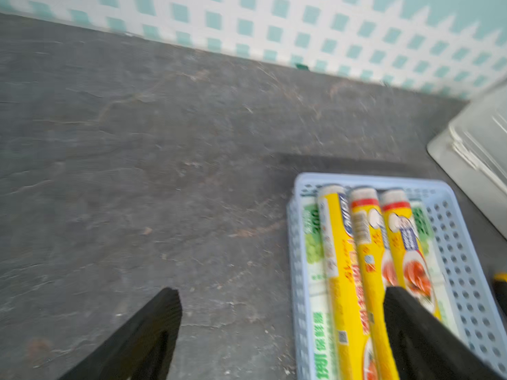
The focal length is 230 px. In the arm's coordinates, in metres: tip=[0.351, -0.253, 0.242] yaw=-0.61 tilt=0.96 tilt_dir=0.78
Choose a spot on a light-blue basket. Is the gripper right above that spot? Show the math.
Light-blue basket: pixel (482, 332)
Going straight down, the gripper lands at: (232, 299)
Gap right in the image ≈ 0.322 m
Gap up in the image ≈ -0.038 m
Image right, in the arm's axes = (cos(yaw), sin(yaw)) = (cos(-0.61), sin(-0.61)) = (0.820, -0.573)
Image up, in the arm's axes = (-sin(yaw), cos(yaw)) = (0.573, 0.820)
Move = gap right × image right + gap up × image up = 0.322 × (0.820, -0.573) + (-0.038) × (0.573, 0.820) = (0.242, -0.216) m
Target = tip + move = (0.351, -0.253) + (0.242, -0.216) = (0.593, -0.469) m
Distance to move = √(0.242² + (-0.216)²) = 0.324 m
Lined up (within 0.02 m)? 0.324 ≥ 0.02, so no
